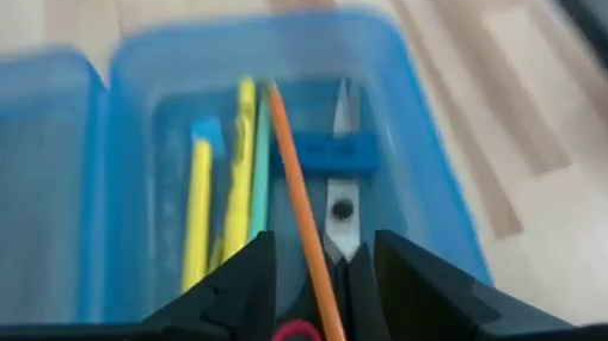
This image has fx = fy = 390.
Prompt: Point (55, 123) vs the orange pencil at (304, 221), which is nearer the lens? Answer in JSON.
Response: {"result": "orange pencil at (304, 221)"}

Prompt: Which sits closer to the camera, point (405, 10) or the yellow pencils at (197, 206), in this frame? Answer in JSON.
Response: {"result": "yellow pencils at (197, 206)"}

Prompt: please estimate depth for the small blue eraser at (335, 152)
Report lengths in cm. Answer in JSON.
Response: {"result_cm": 19.4}

Prompt: Can you tell if the red-handled scissors at (339, 202) is more than 9 cm away from the camera? Answer in JSON.
Response: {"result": true}

Prompt: How far are the small blue eraser at (335, 152) and the yellow pencils at (197, 206) from each other in cm? Answer in JSON.
Response: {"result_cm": 7.2}

